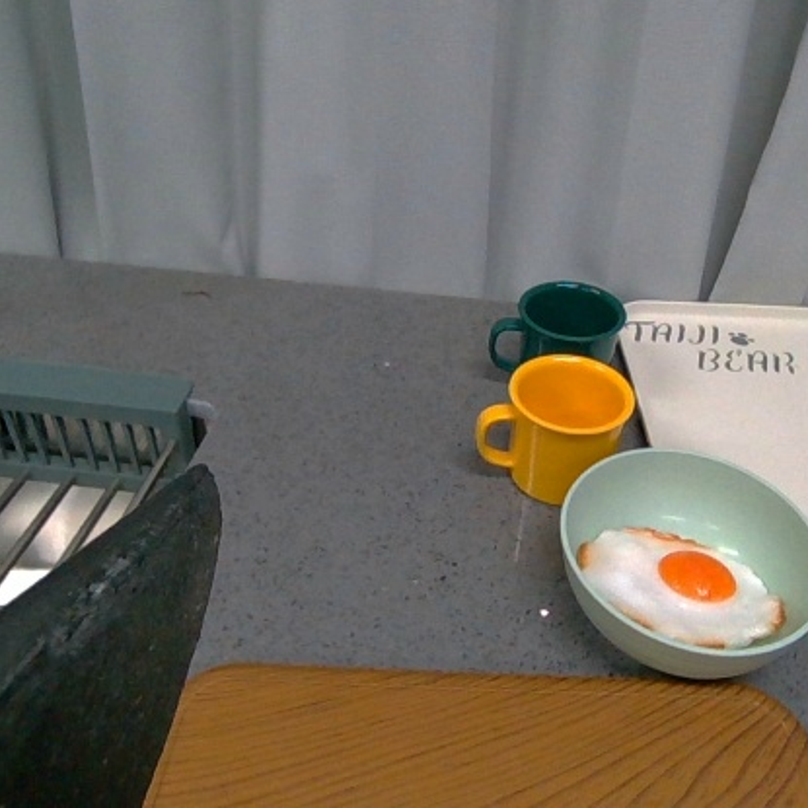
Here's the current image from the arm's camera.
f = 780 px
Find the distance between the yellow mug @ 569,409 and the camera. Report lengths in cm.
51 cm
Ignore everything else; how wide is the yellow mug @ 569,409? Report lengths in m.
0.09 m
